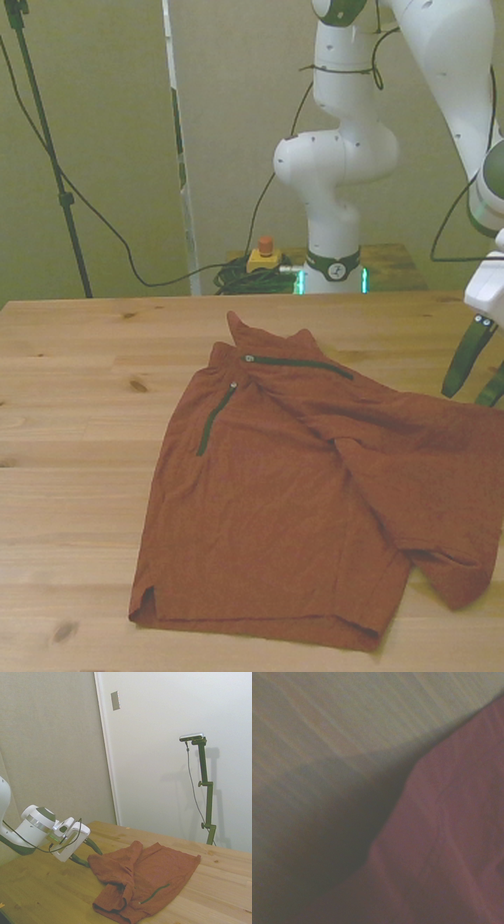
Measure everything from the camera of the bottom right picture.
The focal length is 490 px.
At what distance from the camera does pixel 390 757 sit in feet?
0.63

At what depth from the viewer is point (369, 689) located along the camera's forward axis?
0.19 metres

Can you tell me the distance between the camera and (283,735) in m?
0.16

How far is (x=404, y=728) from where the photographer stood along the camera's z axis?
19.8 centimetres

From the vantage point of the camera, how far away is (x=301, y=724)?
0.17m

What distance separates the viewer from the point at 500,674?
245 mm

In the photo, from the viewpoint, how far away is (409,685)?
0.661ft

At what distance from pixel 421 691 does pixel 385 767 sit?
4.0 cm

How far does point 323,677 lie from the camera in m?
0.17

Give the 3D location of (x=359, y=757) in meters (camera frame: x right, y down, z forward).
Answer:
(-0.007, -0.015, 0.182)

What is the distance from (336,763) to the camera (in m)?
0.17

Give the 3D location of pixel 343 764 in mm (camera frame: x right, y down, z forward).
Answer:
(-13, -12, 176)

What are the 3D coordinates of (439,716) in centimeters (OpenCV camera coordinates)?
(2.7, -3.6, 21.2)
